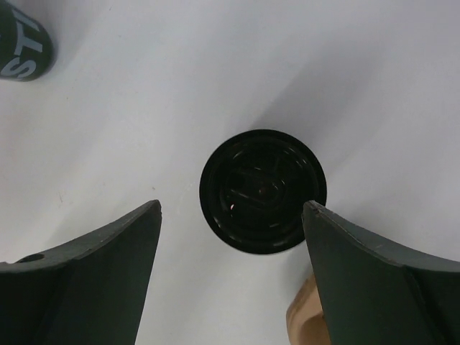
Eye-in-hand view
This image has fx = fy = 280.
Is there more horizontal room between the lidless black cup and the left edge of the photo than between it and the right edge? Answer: no
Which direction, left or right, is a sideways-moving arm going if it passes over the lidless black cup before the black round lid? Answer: right
